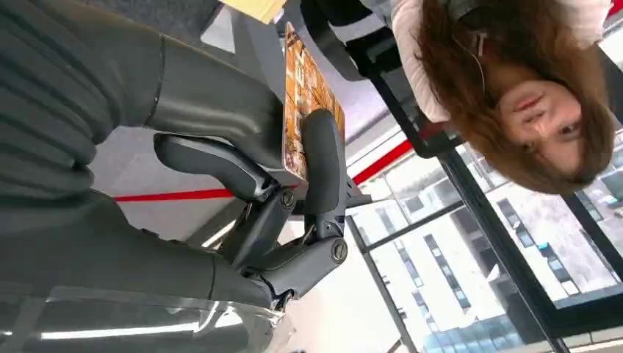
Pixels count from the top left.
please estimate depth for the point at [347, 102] Approximately 9.0 feet.
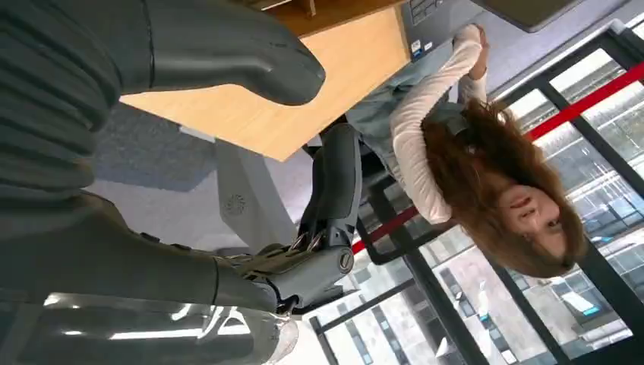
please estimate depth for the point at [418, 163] Approximately 2.7 feet.
